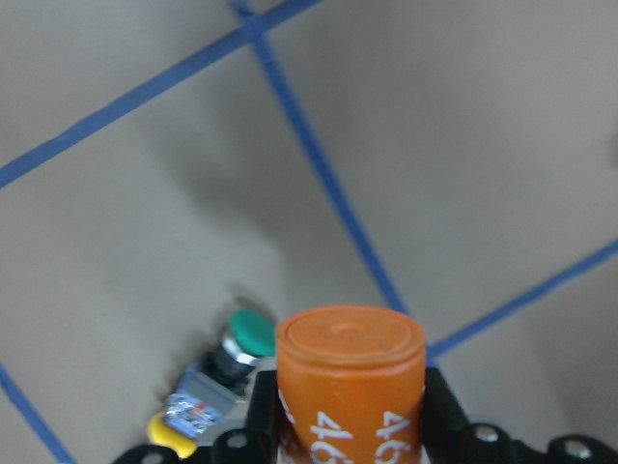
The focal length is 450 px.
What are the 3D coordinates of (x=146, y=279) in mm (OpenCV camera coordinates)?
(-102, 28, 276)

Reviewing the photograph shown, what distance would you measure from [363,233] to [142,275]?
0.14m

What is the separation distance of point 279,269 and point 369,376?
0.16m

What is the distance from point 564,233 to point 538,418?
13.6 centimetres

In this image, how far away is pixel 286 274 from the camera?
0.927 ft

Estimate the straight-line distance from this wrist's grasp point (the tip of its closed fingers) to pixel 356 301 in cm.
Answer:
13.2

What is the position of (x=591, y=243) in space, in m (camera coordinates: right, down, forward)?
(0.187, 0.006, 0.299)

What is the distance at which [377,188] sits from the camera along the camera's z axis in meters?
0.28

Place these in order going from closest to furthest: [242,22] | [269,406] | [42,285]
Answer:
[269,406], [242,22], [42,285]

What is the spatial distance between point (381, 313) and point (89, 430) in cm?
23.8

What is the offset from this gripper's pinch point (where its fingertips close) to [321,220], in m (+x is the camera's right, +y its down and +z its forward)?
(-0.007, -0.065, 0.118)

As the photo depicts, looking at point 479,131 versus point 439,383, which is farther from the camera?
point 479,131

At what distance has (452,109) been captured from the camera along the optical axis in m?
0.28

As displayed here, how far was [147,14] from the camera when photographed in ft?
0.81

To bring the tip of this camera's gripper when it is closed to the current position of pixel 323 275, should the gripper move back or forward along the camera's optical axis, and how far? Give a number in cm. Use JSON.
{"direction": "forward", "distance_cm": 12.5}

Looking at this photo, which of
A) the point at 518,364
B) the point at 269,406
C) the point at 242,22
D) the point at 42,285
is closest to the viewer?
the point at 269,406

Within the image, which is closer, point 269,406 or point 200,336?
point 269,406

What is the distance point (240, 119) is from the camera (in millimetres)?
261

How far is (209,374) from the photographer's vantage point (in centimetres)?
27.6

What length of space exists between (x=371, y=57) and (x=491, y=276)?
0.525ft

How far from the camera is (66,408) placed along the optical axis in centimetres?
28.9

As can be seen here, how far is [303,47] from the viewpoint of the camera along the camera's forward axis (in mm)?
257

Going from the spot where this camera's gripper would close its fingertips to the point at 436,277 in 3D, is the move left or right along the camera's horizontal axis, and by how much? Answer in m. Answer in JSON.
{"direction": "right", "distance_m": 0.069}

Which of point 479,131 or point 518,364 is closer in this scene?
point 479,131

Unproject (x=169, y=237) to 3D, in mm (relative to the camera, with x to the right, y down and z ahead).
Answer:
(-86, 2, 272)

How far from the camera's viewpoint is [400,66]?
0.27 meters

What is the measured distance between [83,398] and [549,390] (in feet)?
1.04
